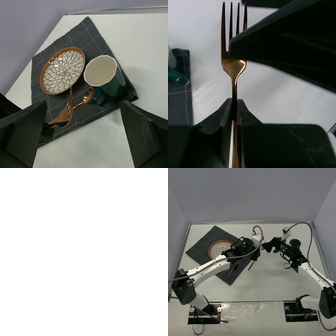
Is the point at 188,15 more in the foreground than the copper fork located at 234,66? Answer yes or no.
No.
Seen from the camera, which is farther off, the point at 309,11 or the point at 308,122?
The point at 308,122.
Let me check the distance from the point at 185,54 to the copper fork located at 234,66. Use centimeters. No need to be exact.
23 cm.
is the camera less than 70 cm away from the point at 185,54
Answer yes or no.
Yes.
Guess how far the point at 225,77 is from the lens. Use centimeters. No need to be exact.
33 cm.
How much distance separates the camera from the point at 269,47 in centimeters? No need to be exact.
8 cm.
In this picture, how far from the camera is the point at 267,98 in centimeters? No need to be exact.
35 cm.
